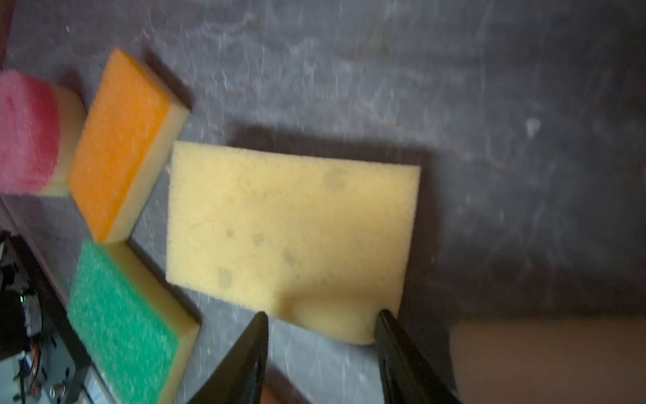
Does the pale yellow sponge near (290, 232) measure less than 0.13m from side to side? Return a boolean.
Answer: true
